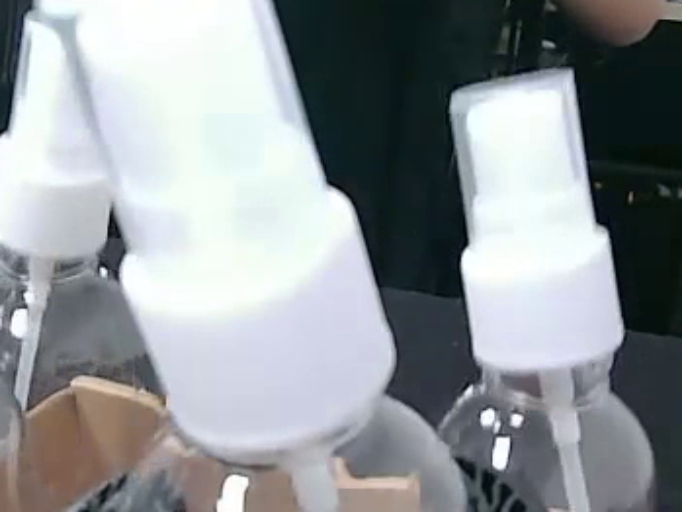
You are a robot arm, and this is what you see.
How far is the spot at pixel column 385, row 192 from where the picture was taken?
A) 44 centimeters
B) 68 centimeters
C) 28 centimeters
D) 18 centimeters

B

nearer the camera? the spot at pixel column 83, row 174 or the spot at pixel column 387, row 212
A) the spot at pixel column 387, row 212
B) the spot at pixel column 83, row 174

B

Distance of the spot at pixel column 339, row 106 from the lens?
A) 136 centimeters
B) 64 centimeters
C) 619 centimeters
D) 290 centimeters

B

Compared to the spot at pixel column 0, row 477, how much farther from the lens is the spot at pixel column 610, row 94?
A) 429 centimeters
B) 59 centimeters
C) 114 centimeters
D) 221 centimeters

C

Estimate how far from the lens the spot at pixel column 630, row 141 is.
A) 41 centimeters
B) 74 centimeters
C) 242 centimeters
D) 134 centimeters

D

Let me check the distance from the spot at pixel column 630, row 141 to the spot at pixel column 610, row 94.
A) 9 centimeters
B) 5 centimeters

A

